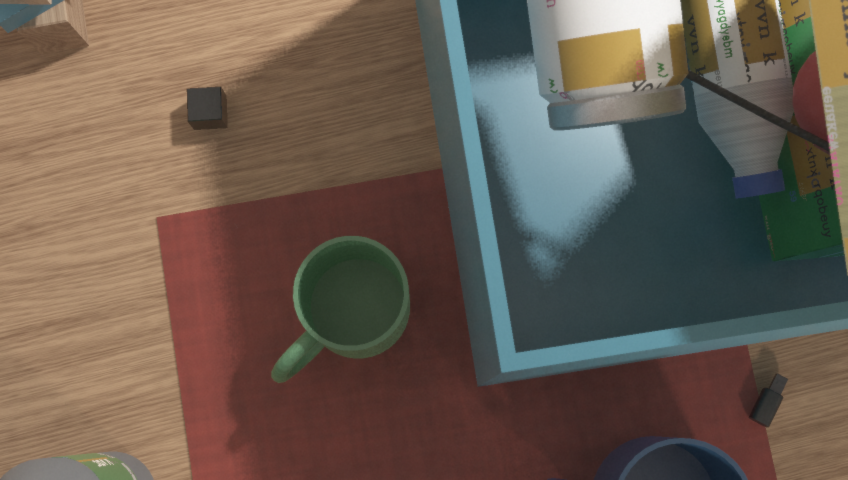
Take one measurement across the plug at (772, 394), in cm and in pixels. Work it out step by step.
Actual span ≈ 3.5 cm
Opposite edges: (758, 423), (781, 376)
Span in the image = √((781 − 758)² + (423 − 376)²) = 52 px
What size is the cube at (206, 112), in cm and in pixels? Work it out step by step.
Actual span ≈ 2.8 cm
Opposite edges: (206, 87), (207, 128)
Span in the image = √((207 − 206)² + (128 − 87)²) = 41 px
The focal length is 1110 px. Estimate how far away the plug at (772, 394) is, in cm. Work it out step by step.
Distance from the camera = focal length × actual span / span in the image = 1110 × 3.5 / 52 = 74.7 cm
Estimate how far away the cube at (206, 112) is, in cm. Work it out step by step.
Distance from the camera = focal length × actual span / span in the image = 1110 × 2.8 / 41 = 75.8 cm
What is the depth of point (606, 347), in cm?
52.8
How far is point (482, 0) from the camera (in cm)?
78.3
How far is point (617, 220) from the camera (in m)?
0.758
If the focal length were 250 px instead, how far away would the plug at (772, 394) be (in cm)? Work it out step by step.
Distance from the camera = focal length × actual span / span in the image = 250 × 3.5 / 52 = 16.8 cm
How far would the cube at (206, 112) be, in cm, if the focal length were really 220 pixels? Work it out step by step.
Distance from the camera = focal length × actual span / span in the image = 220 × 2.8 / 41 = 15.0 cm
